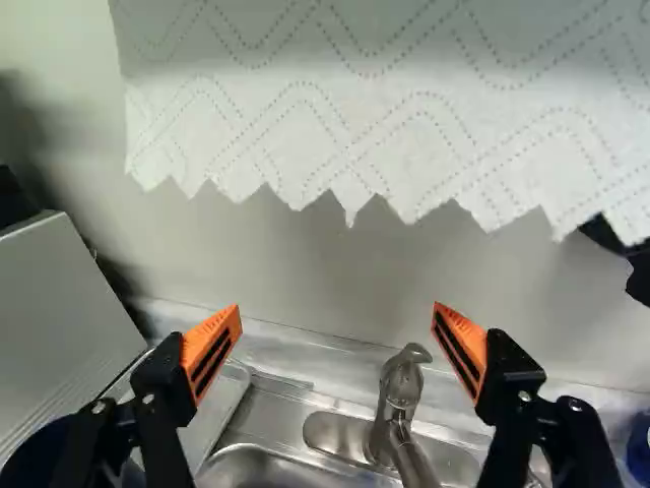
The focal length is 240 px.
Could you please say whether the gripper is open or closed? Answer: Open
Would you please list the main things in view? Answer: Paper towel, faucet, sink, gripper fingers, wall
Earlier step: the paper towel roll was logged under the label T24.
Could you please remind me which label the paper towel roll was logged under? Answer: T24
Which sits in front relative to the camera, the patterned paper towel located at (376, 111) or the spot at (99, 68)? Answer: the patterned paper towel located at (376, 111)
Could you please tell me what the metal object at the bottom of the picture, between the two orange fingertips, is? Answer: A faucet
